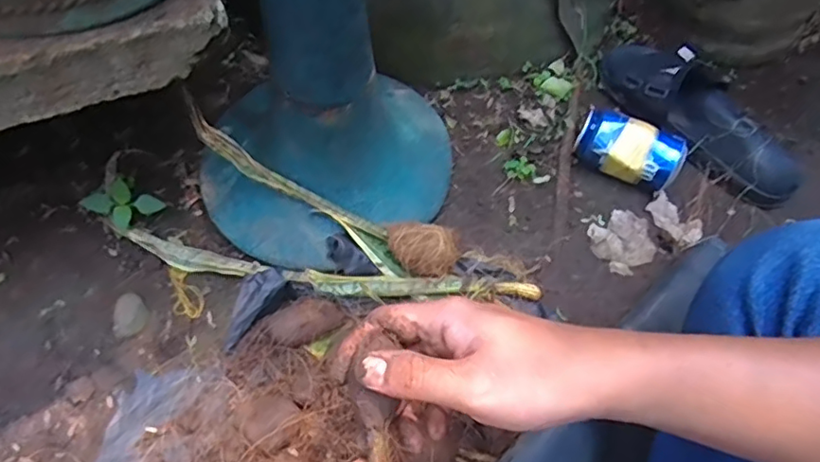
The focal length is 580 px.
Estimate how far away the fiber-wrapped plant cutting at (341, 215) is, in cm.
59.6
